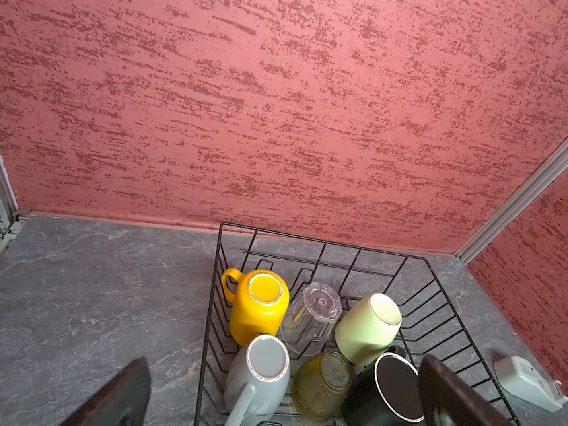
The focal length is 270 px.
(1) On a centred gripper, which side is a bumper pad against the black mug at 381,405 least needed, left or right?
Solution: left
(2) A box must be placed so both the yellow mug at 260,298 and the black mug at 381,405 are to its right in the image. Which one should it sit just beside, the yellow mug at 260,298 or the black mug at 381,405?
Solution: the yellow mug
(3) Ranking the objects by how close they appear to the image's bottom edge, closest first, does the black mug at 381,405 rank above the yellow mug at 260,298?
Solution: yes
